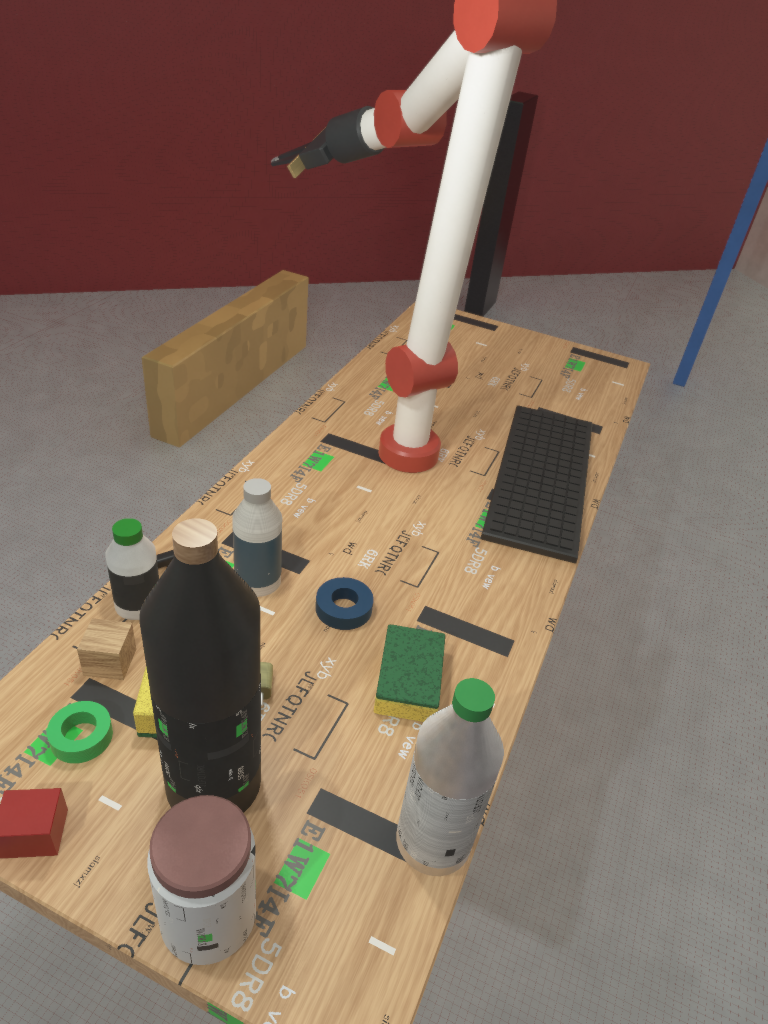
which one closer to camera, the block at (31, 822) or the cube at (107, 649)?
block

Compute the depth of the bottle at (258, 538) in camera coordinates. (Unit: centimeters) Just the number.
83.9

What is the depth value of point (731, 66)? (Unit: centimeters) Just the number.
316.0

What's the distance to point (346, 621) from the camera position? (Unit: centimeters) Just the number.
86.2

